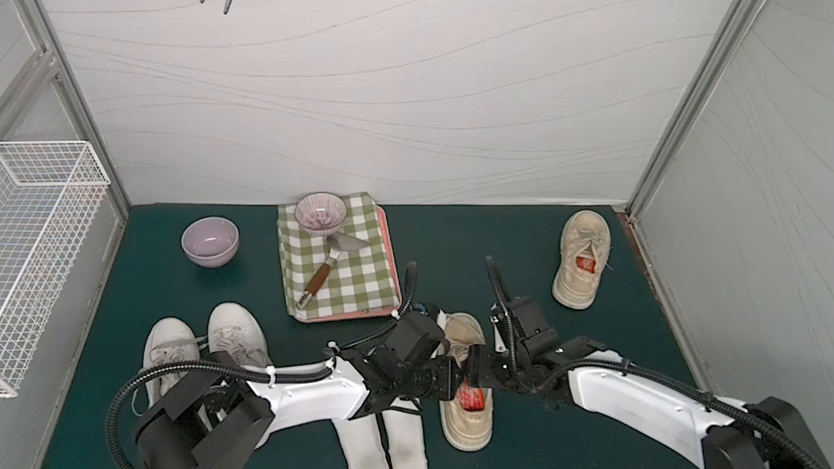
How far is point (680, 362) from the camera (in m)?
1.001
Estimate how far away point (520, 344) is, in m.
0.727
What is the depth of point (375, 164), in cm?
116.7
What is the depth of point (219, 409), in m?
0.540
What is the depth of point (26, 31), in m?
0.906
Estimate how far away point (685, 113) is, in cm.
104.7
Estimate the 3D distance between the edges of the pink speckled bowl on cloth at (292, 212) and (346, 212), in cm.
11.9
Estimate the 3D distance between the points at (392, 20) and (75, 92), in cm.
60.4
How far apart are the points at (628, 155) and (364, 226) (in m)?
0.592
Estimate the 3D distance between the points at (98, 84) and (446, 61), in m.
0.653
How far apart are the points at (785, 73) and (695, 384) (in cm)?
53.8
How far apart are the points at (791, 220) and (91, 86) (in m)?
1.217
